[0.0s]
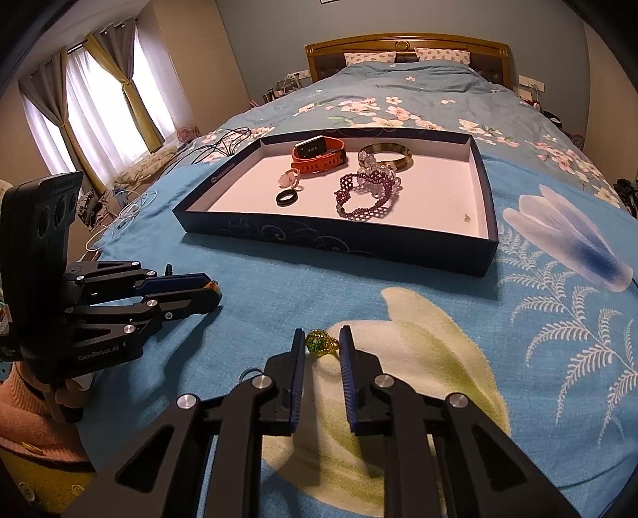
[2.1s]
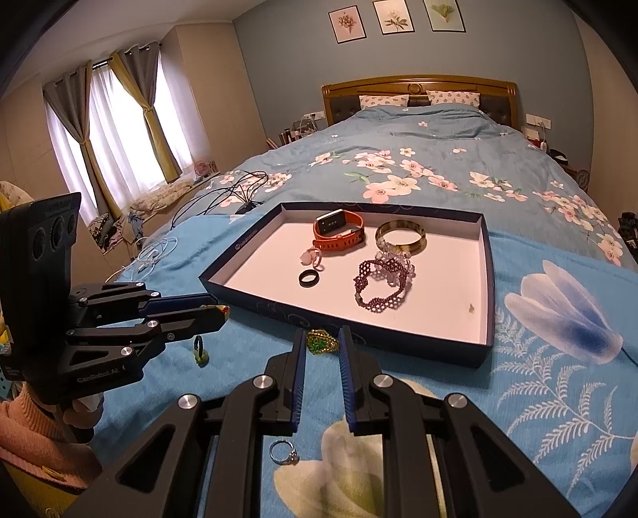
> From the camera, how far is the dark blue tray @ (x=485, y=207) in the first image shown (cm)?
I'd say 14.8 cm.
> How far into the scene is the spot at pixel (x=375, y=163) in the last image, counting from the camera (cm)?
That's 65.3 cm.
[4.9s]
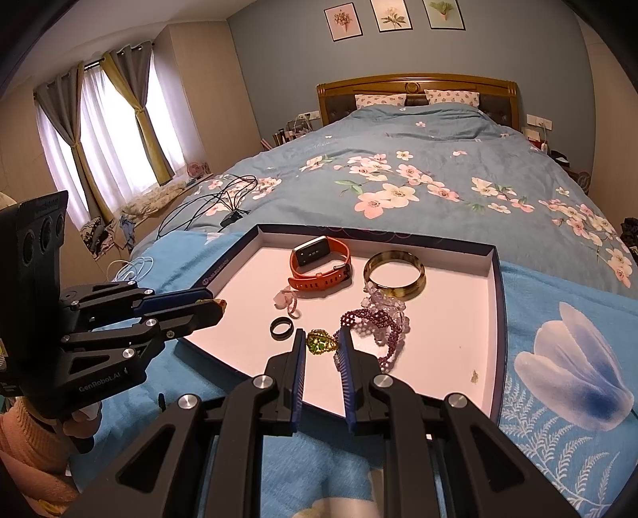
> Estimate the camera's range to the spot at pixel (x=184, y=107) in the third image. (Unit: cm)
About 173.1 cm from the camera.
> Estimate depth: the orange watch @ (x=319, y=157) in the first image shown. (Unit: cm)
Somewhere near 24.5 cm.
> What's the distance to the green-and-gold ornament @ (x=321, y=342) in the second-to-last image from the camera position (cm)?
13.3 cm or so.
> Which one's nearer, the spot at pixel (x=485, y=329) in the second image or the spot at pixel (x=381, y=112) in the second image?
the spot at pixel (x=485, y=329) in the second image
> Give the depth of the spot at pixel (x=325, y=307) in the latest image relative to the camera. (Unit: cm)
Depth: 22.9 cm.
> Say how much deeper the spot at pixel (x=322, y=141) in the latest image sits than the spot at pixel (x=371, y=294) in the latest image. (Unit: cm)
100.1 cm.
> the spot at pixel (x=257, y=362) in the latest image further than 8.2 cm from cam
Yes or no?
Yes.
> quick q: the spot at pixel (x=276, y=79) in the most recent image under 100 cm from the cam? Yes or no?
No.
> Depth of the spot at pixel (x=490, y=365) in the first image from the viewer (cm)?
Approximately 9.8 cm.
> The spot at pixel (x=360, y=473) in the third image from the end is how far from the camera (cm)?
About 8.3 cm from the camera.
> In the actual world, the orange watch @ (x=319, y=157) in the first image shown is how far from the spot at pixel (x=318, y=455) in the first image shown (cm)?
That's roughly 26.2 cm.
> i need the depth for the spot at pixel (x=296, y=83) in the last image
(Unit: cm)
Roughly 193.1 cm.
